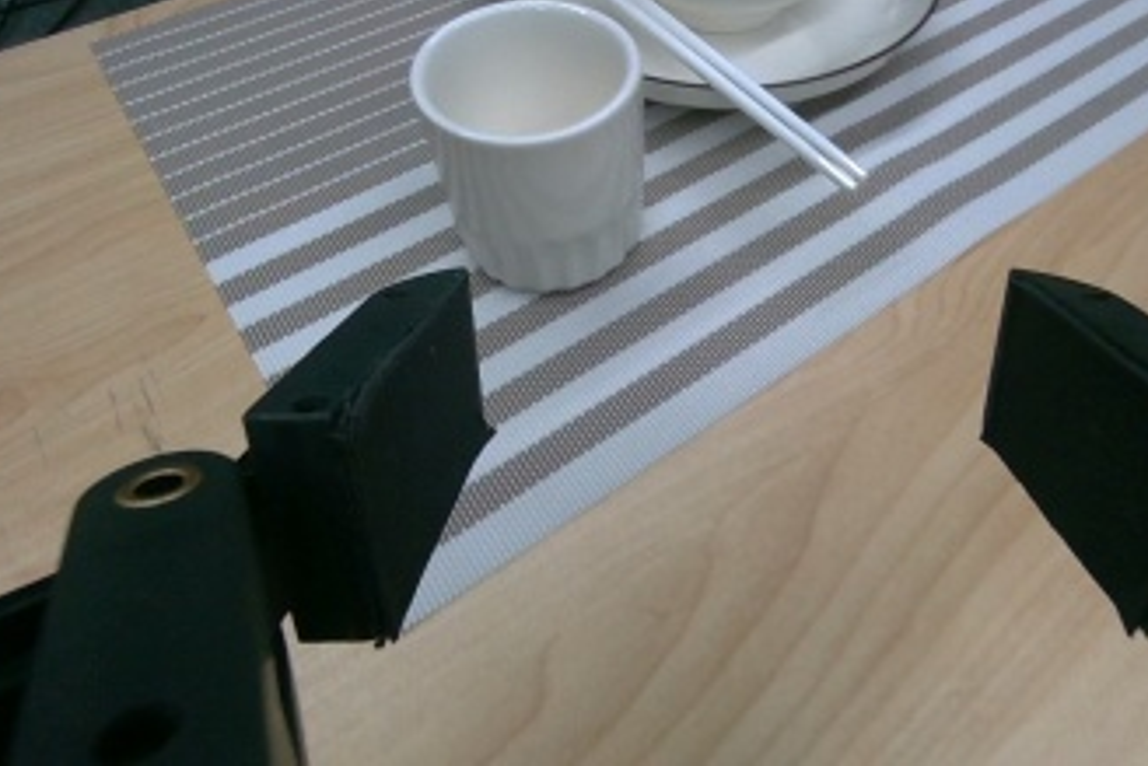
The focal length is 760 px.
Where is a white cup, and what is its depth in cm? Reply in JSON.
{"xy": [526, 75], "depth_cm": 24.7}
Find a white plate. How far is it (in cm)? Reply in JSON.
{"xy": [831, 40], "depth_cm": 32.3}
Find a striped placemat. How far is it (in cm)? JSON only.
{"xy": [1079, 40], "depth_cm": 34.4}
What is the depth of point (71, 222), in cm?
26.8
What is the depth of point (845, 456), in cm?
22.4
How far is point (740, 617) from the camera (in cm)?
19.8
